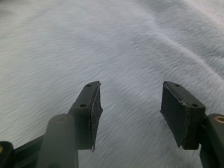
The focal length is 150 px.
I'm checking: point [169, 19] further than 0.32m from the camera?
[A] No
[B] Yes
[A] No
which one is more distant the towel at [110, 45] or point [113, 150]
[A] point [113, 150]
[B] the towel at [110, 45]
[B] the towel at [110, 45]
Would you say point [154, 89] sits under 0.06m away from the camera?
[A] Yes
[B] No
[B] No
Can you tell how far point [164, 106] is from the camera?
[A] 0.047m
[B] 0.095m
[B] 0.095m
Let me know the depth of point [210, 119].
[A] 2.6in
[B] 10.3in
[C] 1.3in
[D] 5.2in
[A] 2.6in
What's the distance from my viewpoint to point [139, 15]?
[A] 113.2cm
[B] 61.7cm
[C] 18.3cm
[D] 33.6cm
[C] 18.3cm
